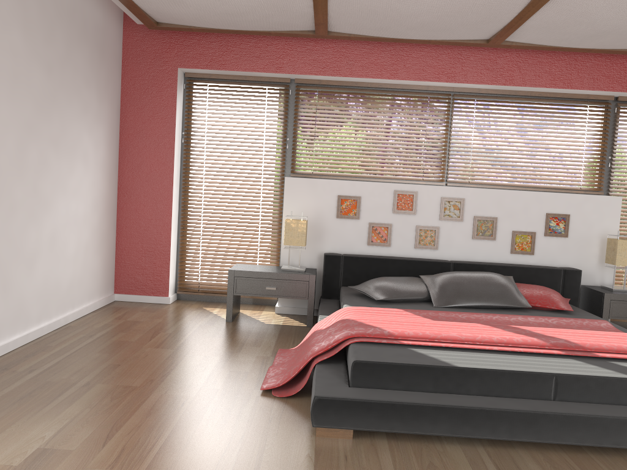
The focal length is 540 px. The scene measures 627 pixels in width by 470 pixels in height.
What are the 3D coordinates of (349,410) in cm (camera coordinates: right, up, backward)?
(15, -75, -233)

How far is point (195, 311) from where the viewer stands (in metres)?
4.68

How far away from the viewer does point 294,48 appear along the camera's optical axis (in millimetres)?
4734

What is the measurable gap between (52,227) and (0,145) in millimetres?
784

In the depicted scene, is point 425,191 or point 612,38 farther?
point 425,191

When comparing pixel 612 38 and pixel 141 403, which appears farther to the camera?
pixel 612 38

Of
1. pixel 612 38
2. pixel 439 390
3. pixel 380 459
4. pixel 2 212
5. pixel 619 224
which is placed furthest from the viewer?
pixel 619 224

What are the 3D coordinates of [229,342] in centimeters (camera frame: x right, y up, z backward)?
(-59, -75, -377)

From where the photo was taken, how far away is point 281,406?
269cm

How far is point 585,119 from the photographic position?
4.95 m

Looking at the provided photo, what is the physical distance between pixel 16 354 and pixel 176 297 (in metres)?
1.92

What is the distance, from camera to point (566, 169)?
491 cm

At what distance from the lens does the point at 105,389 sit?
109 inches

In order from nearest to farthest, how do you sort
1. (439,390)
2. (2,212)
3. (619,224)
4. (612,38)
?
(439,390), (2,212), (612,38), (619,224)

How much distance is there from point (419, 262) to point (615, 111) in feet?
7.56

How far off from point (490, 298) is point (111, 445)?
2732 millimetres

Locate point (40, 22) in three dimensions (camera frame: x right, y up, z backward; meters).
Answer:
(-1.73, 1.34, -3.43)

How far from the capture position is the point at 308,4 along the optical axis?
3750mm

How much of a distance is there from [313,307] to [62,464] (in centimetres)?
252

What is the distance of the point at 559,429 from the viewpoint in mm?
2307

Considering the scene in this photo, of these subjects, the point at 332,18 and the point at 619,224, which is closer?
the point at 332,18

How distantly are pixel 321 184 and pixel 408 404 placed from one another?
2.67 metres

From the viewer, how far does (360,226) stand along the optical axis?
472cm
